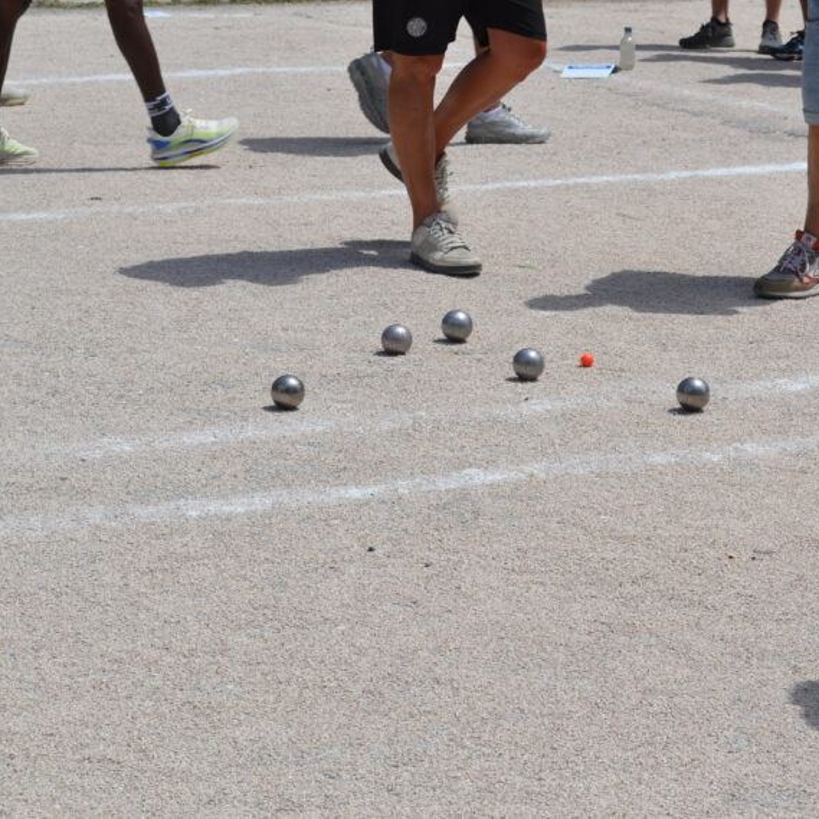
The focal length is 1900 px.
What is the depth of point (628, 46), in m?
11.375
